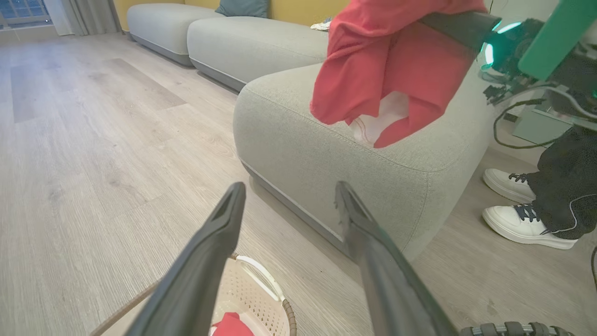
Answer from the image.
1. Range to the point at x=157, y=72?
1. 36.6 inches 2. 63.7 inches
2
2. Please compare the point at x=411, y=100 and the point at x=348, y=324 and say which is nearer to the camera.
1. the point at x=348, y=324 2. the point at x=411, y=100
2
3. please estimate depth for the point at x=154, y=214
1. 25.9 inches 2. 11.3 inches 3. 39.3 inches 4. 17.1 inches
1
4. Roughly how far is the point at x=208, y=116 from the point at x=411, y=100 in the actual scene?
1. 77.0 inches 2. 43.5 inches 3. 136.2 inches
2
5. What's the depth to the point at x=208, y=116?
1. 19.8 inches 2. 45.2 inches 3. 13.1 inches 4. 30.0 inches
2
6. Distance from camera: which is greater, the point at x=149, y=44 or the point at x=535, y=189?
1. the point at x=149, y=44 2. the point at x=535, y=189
1
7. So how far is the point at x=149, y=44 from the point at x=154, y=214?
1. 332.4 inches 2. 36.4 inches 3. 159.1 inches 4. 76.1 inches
4
